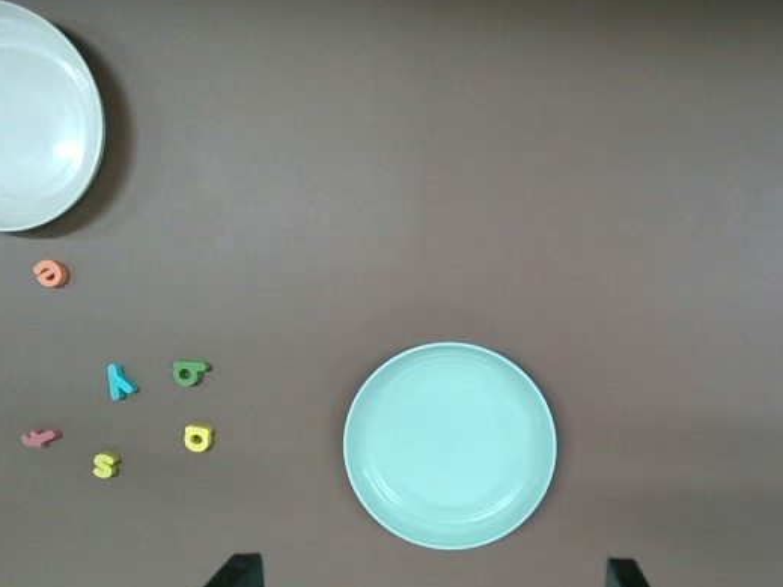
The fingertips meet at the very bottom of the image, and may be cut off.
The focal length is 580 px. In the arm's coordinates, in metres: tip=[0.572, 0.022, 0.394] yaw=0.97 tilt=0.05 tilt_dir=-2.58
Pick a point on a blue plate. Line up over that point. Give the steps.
Blue plate: at (449, 432)
Spot straight below the gripper: (481, 382)
Gap right in the image: about -0.031 m
Gap up in the image: about -0.049 m
Image right, in the arm's axes = (cos(yaw), sin(yaw)) = (cos(0.97), sin(0.97)) = (0.565, 0.825)
Image up, in the arm's axes = (-sin(yaw), cos(yaw)) = (-0.825, 0.565)
Move = gap right * image right + gap up * image up = -0.031 * (0.565, 0.825) + (-0.049) * (-0.825, 0.565) = (0.023, -0.053) m
New position = tip + move = (0.572, 0.022) + (0.023, -0.053) = (0.595, -0.031) m
Length of the move = sqrt(0.023^2 + (-0.053)^2) = 0.058 m
Lined up before the move (within 0.02 m)? 0.058 >= 0.02, so no
